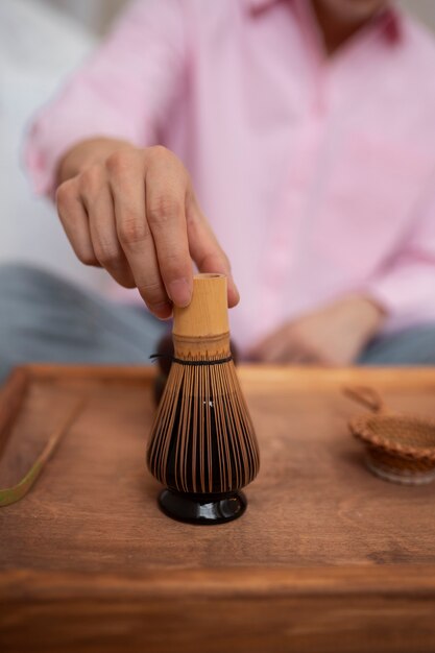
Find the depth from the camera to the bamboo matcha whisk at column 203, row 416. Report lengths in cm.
approximately 49 centimeters

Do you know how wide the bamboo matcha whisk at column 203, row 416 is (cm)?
approximately 5 centimeters

